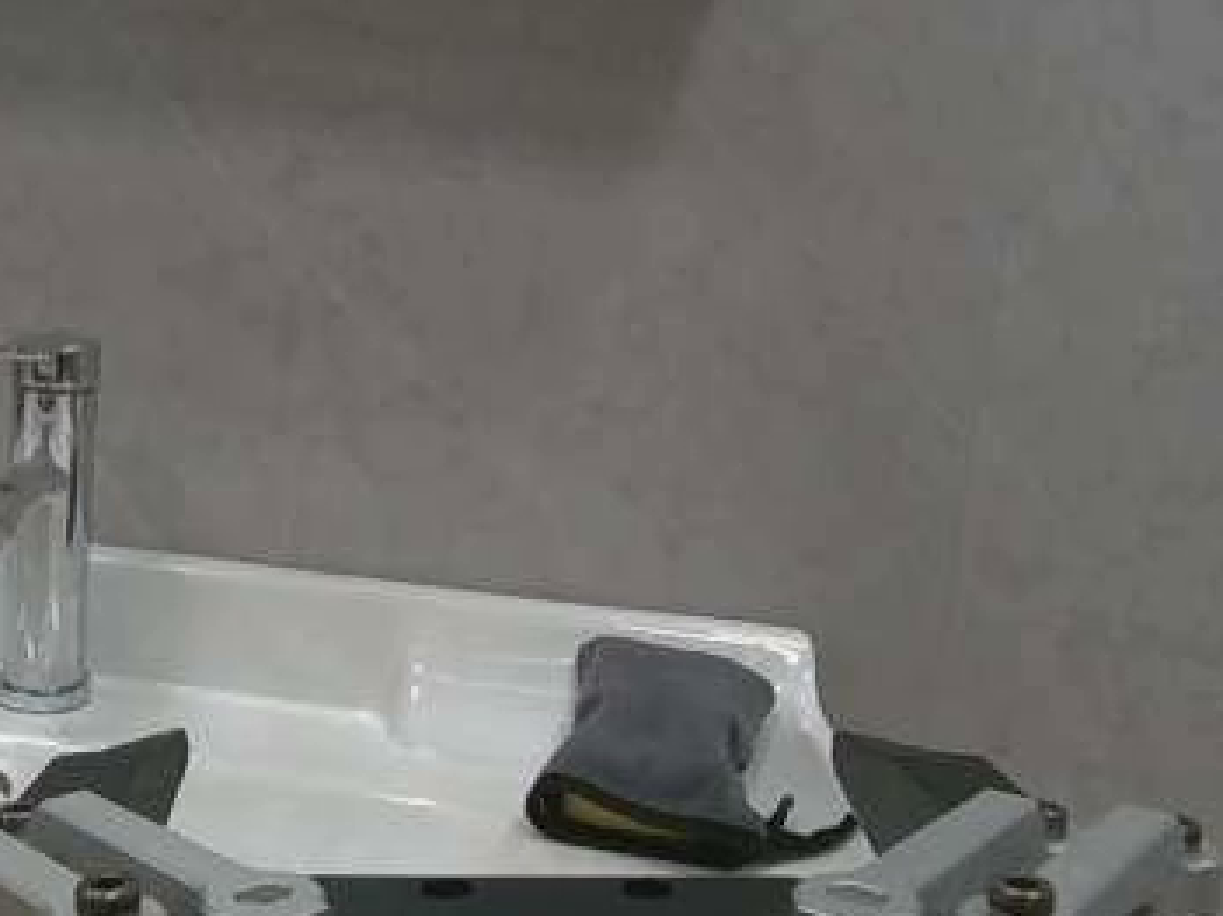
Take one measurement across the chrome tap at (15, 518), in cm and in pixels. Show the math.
Actual size ≈ 18.9 cm
Edge pixels: (11, 704), (20, 342)
Apparent size = √((20 - 11)² + (704 - 342)²) = 362 px
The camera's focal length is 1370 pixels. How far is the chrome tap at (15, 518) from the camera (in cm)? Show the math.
Distance = focal length × actual size / apparent size = 1370 × 18.9 / 362 = 71.5 cm
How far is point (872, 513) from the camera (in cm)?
74.6
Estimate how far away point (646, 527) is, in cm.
75.2
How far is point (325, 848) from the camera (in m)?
0.626
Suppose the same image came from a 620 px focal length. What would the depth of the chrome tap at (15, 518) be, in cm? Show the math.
Distance = focal length × actual size / apparent size = 620 × 18.9 / 362 = 32.4 cm
